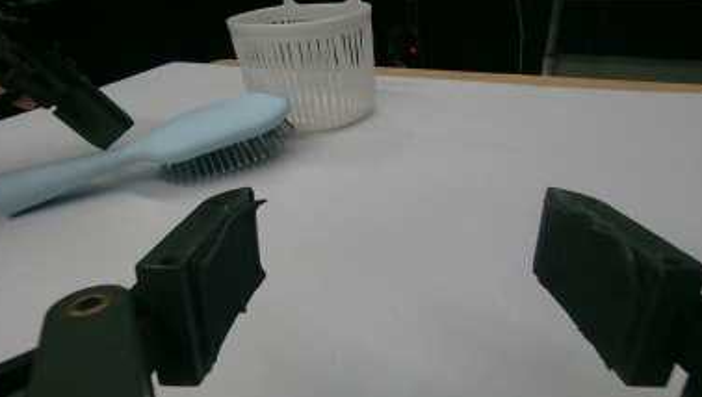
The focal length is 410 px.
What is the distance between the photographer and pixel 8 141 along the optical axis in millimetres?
436

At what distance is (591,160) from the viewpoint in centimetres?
27.2

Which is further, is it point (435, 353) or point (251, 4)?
point (251, 4)

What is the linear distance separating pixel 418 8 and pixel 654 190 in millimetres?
1787

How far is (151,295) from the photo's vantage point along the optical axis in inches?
2.68

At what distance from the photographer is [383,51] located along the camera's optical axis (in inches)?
81.60

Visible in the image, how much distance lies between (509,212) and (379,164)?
0.10 m

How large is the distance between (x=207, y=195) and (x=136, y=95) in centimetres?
32.6

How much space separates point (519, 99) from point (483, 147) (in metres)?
0.11

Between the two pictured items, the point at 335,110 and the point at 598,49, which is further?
the point at 598,49

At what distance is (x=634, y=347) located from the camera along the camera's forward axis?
0.230 feet

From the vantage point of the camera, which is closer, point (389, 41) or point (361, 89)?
point (361, 89)

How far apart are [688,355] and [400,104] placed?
358 mm

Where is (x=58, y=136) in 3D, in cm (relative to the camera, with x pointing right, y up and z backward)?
(-30.8, 6.6, -43.4)

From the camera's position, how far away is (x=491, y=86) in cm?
42.0

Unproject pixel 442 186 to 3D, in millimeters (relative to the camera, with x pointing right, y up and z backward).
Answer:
(61, 8, -266)

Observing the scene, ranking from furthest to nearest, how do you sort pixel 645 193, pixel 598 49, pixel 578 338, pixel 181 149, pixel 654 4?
pixel 598 49
pixel 654 4
pixel 181 149
pixel 645 193
pixel 578 338

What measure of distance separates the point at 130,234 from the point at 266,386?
0.512 ft

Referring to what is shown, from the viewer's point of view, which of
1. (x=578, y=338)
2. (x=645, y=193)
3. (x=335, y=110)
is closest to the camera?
(x=578, y=338)

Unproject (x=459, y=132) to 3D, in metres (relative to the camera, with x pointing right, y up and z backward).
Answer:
(0.091, 0.055, -0.334)

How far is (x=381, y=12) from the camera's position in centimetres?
198.1

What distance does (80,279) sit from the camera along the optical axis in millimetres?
229

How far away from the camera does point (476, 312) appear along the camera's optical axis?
0.18 meters
